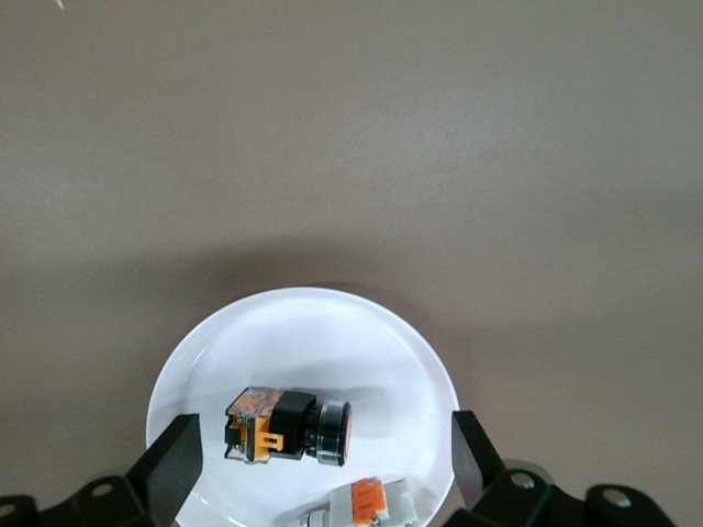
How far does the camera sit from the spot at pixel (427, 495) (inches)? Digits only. 10.3
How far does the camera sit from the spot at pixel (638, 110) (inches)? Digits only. 9.7
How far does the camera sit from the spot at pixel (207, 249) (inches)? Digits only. 9.9
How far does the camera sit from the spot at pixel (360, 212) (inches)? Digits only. 9.9
